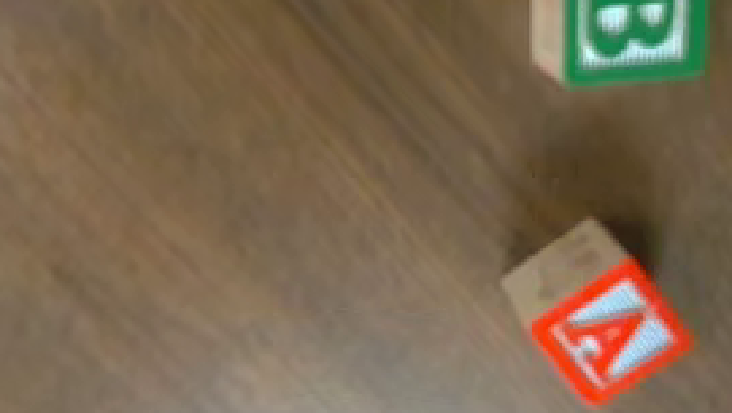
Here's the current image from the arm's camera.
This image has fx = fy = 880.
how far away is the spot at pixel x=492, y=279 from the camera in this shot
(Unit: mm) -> 246
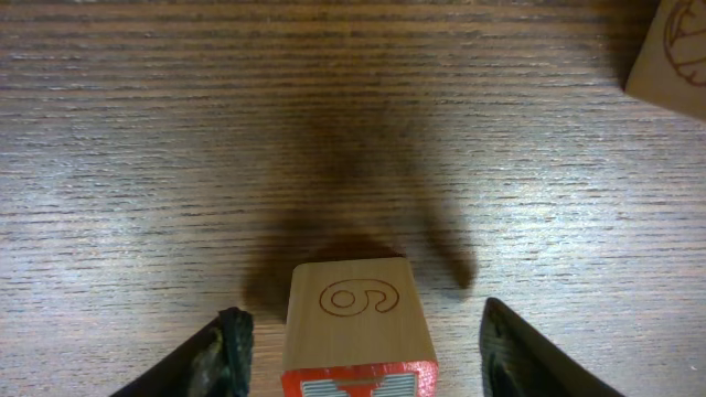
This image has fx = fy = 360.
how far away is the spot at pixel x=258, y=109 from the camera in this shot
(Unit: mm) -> 72
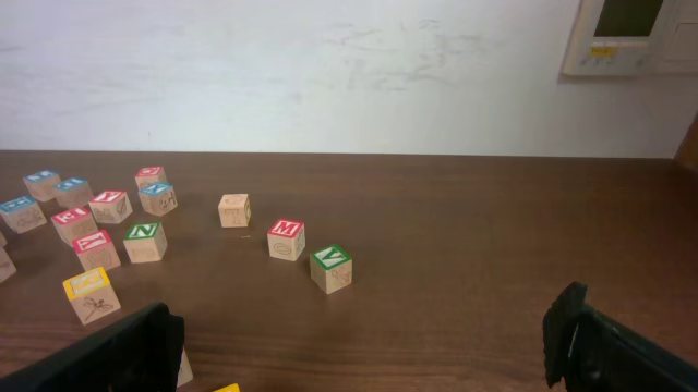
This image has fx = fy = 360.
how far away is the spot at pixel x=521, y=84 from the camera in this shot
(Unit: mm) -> 558
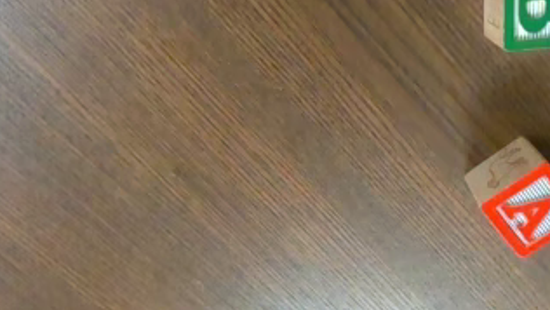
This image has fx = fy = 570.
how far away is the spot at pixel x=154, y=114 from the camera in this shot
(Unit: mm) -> 244
